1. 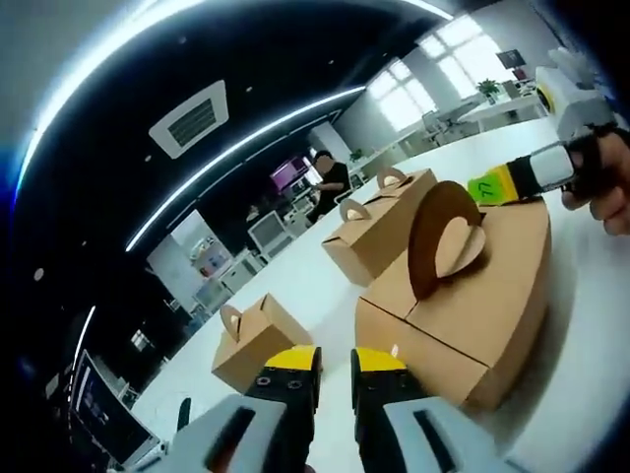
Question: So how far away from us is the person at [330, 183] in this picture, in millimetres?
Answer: 2434 mm.

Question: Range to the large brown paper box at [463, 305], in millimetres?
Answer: 73 mm.

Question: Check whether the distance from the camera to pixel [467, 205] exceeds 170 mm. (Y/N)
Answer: N.

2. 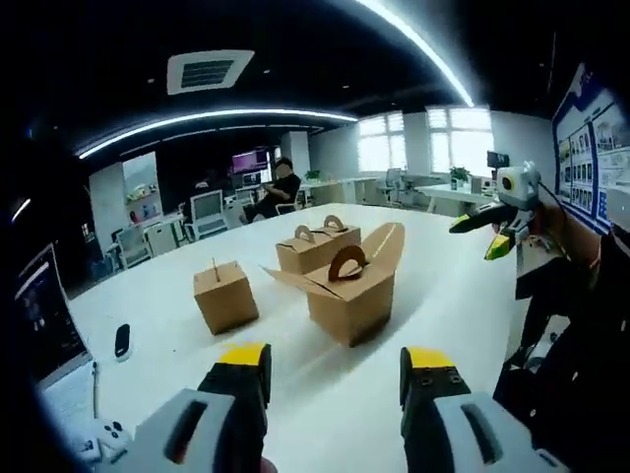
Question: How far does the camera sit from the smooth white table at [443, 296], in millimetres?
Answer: 344 mm.

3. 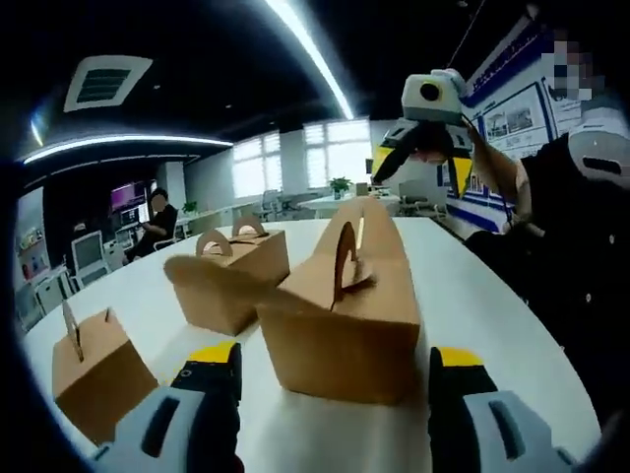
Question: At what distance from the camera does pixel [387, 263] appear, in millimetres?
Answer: 171 mm.

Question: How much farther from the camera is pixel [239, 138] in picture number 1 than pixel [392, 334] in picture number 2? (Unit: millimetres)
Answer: 2827 mm.

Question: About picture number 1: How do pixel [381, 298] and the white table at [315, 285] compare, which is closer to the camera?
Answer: Pixel [381, 298].

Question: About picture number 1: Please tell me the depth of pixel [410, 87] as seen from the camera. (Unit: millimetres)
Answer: 3303 mm.

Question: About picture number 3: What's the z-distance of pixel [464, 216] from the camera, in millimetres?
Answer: 2597 mm.

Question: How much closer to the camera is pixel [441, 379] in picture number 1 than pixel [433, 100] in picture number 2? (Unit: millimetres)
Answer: 3047 mm.

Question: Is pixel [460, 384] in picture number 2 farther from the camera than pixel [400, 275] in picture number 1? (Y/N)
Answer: N.

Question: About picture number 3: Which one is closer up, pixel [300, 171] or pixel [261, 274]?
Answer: Pixel [261, 274].

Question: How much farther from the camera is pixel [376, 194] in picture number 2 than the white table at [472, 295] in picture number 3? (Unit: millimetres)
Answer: 4728 mm.

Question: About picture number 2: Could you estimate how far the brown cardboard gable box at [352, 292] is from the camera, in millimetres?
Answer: 250 mm.

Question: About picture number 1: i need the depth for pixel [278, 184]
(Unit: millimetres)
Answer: 3128 mm.

